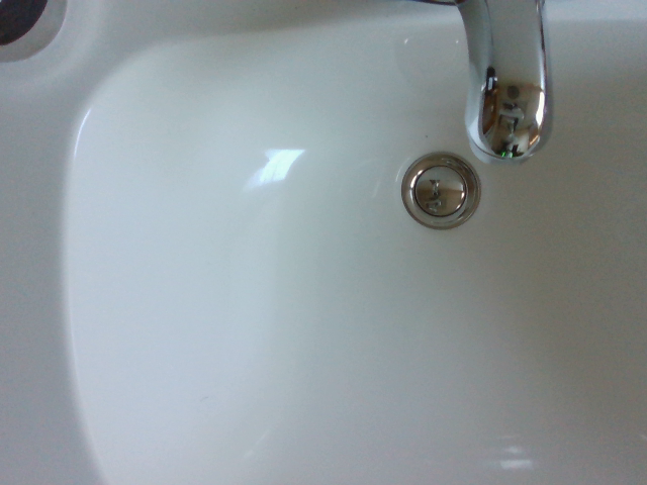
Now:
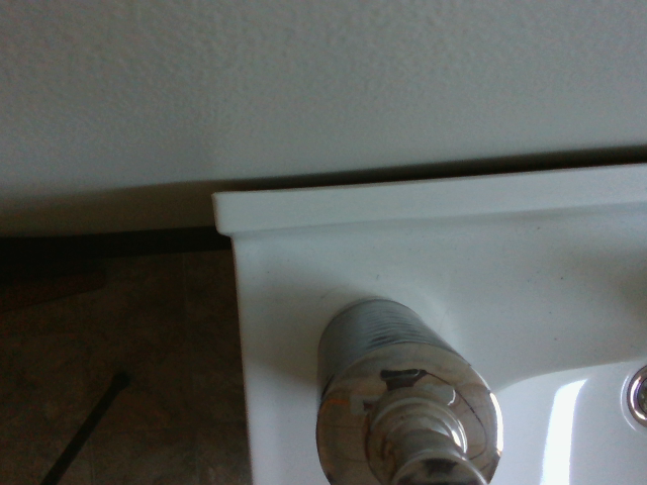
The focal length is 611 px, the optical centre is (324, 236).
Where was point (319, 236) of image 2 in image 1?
out of view
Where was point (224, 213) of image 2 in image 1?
out of view
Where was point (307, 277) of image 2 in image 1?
out of view
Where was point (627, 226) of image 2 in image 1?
out of view
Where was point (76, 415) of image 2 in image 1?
out of view
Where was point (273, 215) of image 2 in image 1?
out of view
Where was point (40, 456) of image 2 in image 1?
out of view
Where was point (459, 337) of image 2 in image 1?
out of view
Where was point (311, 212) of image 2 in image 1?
out of view
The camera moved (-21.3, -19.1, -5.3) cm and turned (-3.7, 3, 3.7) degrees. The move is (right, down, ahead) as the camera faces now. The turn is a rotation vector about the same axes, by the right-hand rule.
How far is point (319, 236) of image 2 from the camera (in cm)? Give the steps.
Same point in image 1: out of view, so can't triangulate
Depth ≈ 34.0 cm
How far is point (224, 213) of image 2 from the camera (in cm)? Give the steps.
Same point in image 1: out of view, so can't triangulate
Depth ≈ 29.4 cm
